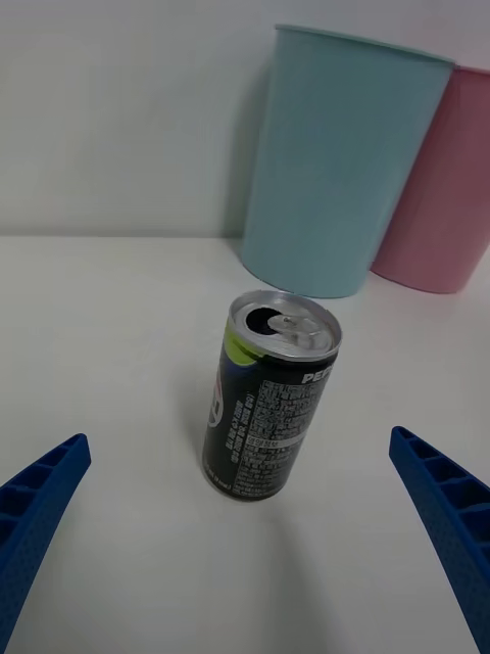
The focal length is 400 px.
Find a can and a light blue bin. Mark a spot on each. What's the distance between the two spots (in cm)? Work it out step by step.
Can: at (275, 364), depth ≈ 16.3 cm
Light blue bin: at (337, 139), depth ≈ 33.8 cm
Gap in the image plane ≈ 18.7 cm
Depth gap = 33.8 - 16.3 = 17.5 cm
Total distance = √(gap in the image plane² + depth gap²) = √(18.7² + 17.5²) = 25.6 cm
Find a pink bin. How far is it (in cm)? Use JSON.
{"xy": [441, 223], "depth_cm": 43.8}
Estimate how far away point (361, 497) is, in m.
0.23
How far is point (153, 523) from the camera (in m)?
0.20
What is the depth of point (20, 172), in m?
0.40
